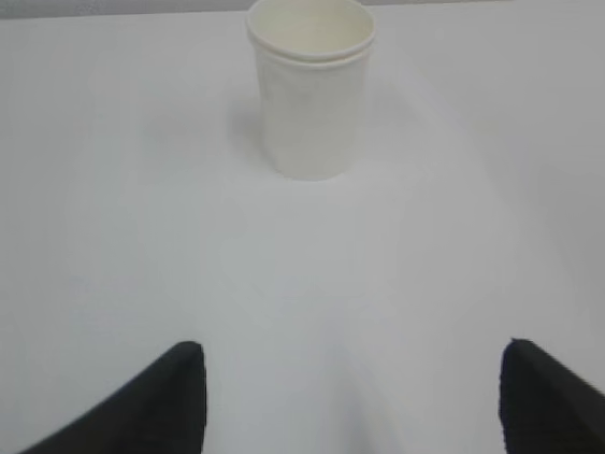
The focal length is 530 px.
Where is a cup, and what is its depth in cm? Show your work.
Pixel: (313, 87)
Opposite edges: (259, 89), (363, 89)
Size in the image = 363 - 259 = 104 px
Real size ≈ 5.5 cm
Distance from the camera = focal length · real size / size in the image = 530 · 5.5 / 104 = 28.0 cm
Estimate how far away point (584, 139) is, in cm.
36.4
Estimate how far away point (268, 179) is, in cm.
31.4
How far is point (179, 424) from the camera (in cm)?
10.0
